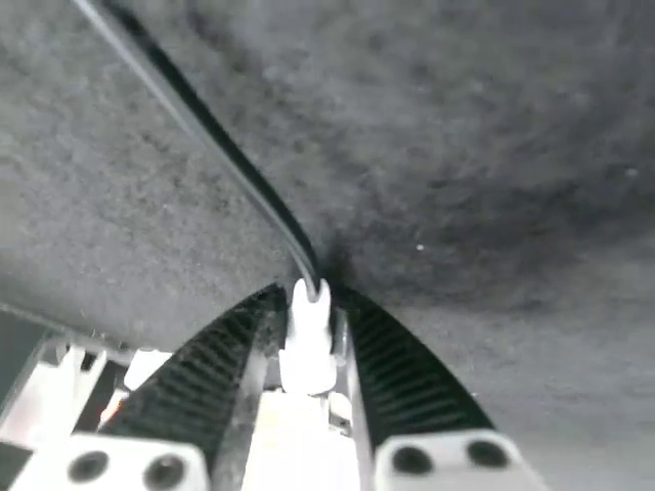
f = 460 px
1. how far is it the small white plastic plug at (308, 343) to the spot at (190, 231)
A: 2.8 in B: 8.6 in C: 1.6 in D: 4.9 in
C: 1.6 in
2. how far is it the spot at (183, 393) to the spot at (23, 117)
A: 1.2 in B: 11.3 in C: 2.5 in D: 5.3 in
C: 2.5 in
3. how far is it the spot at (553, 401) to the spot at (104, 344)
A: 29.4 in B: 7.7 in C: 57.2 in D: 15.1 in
B: 7.7 in
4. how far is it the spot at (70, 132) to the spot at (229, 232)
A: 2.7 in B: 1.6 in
B: 1.6 in
